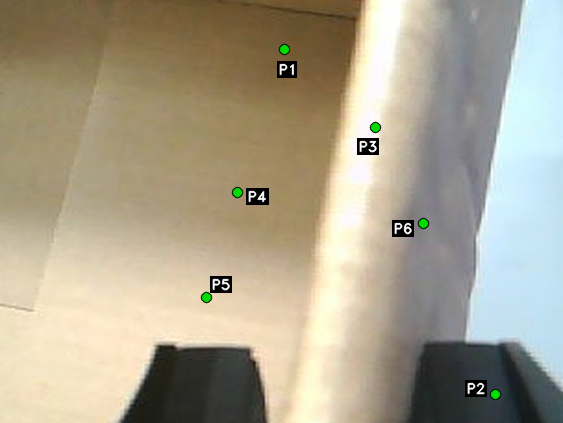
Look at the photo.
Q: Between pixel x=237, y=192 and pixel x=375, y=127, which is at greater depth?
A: Pixel x=237, y=192
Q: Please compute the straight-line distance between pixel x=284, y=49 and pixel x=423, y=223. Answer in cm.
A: 22.7 cm
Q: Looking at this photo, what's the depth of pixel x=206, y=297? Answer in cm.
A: 31.1 cm
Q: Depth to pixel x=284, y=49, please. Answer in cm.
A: 33.1 cm
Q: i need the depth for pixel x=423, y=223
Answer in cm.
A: 11.3 cm
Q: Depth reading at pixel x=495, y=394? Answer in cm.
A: 10.0 cm
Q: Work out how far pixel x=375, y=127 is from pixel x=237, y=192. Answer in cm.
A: 22.2 cm
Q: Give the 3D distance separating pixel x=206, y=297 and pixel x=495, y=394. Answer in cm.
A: 21.6 cm
